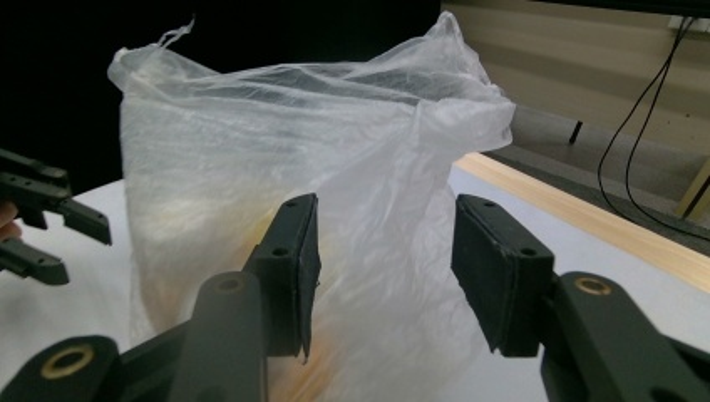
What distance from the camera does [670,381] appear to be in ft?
0.150

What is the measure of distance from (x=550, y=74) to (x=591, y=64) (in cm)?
14.6

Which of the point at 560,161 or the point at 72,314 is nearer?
the point at 72,314

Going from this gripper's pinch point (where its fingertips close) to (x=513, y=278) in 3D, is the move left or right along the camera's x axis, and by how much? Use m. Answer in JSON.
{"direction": "right", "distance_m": 0.022}

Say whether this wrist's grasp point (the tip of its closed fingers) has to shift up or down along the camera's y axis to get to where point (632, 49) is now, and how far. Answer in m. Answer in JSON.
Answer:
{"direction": "up", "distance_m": 0.481}

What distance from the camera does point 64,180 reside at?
0.937 ft

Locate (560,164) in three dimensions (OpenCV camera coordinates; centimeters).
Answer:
(89.7, -15.5, 158.1)

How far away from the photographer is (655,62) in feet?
3.616

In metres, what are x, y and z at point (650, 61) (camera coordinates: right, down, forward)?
(0.909, -0.428, 1.109)

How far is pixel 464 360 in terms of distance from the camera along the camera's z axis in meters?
0.265

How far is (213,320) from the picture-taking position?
5.9 centimetres

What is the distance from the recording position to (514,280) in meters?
0.070

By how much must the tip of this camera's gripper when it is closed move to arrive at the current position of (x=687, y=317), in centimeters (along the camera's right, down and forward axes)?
(24.5, 8.3, 16.3)

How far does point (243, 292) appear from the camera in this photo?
6.5cm

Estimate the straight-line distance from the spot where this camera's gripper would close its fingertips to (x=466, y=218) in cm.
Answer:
2.9

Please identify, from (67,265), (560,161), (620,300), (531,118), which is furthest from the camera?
(531,118)

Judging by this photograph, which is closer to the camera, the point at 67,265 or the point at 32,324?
the point at 32,324

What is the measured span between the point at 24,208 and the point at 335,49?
43.18 inches

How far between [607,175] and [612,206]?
0.194 metres

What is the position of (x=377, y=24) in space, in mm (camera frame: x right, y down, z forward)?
(81, -617, 1270)

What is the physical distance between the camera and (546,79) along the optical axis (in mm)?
1382

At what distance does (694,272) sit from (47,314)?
591 mm

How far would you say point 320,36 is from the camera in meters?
1.168

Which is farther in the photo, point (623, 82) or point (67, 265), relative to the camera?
point (623, 82)

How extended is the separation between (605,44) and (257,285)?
4.892 feet

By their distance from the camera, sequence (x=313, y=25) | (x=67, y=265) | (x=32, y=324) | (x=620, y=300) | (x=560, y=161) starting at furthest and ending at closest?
(x=560, y=161), (x=313, y=25), (x=67, y=265), (x=32, y=324), (x=620, y=300)

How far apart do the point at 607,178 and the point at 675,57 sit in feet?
1.735
